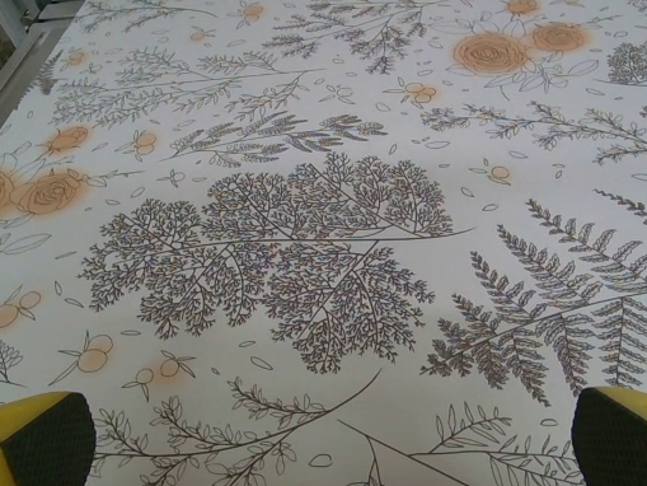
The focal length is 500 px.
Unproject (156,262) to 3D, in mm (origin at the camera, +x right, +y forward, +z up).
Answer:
(-70, 208, -8)

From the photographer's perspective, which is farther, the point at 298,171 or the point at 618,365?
the point at 298,171

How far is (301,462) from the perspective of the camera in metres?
0.155

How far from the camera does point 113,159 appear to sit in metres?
0.250

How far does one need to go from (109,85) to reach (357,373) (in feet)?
0.752

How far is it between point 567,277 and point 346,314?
8.4 centimetres

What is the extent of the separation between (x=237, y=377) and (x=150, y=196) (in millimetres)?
103

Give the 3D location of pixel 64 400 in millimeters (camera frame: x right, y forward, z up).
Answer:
(-45, 87, -27)

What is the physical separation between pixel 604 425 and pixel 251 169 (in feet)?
0.607

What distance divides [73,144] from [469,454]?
0.785ft

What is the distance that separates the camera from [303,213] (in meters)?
0.217

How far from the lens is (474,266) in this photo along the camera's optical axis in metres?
0.192

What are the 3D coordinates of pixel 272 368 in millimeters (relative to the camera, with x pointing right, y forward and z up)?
(-18, 175, -44)

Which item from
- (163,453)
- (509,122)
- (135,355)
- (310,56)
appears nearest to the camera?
(163,453)

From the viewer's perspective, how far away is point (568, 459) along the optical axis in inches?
5.83

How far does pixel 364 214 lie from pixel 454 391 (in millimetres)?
82

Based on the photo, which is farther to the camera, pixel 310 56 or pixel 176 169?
pixel 310 56

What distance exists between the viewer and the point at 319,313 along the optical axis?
186mm

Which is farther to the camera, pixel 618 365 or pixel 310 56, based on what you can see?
pixel 310 56

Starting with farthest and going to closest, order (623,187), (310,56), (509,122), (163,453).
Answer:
1. (310,56)
2. (509,122)
3. (623,187)
4. (163,453)

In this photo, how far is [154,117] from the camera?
26.7 cm

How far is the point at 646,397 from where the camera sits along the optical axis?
84 millimetres

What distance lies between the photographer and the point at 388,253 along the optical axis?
0.199 meters
